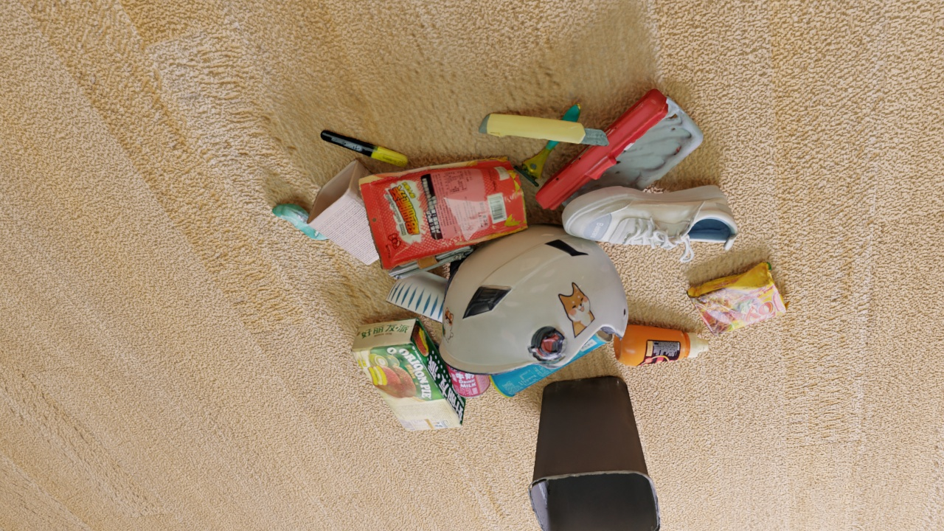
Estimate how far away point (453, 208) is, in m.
0.86
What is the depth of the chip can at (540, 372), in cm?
111.1
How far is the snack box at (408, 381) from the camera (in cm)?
116.7
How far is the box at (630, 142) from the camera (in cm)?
86.5
